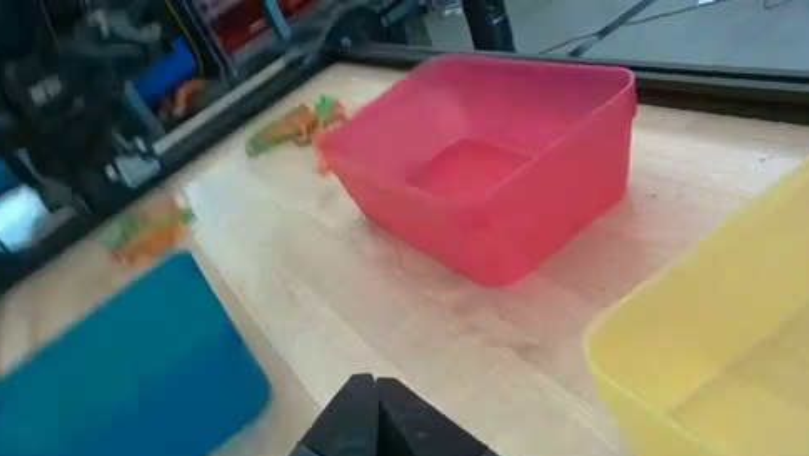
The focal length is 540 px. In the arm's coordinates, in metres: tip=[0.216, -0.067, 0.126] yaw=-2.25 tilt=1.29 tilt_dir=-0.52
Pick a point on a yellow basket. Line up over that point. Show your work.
Yellow basket: at (723, 349)
Going straight down, the gripper lands: below the picture
Gap right in the picture ≈ 0.098 m
Gap up in the picture ≈ 0.083 m
Picture right, in the arm's axes = (cos(yaw), sin(yaw)) = (cos(-2.25), sin(-2.25)) = (-0.628, -0.778)
Picture up, in the arm's axes = (-sin(yaw), cos(yaw)) = (0.778, -0.628)
Move = gap right × picture right + gap up × picture up = 0.098 × (-0.628, -0.778) + 0.083 × (0.778, -0.628) = (0.003, -0.128) m
Target = tip + move = (0.216, -0.067) + (0.003, -0.128) = (0.219, -0.195) m
Length of the move = √(0.003² + (-0.128)²) = 0.128 m
Already lined up (within 0.02 m)? 0.128 ≥ 0.02, so no
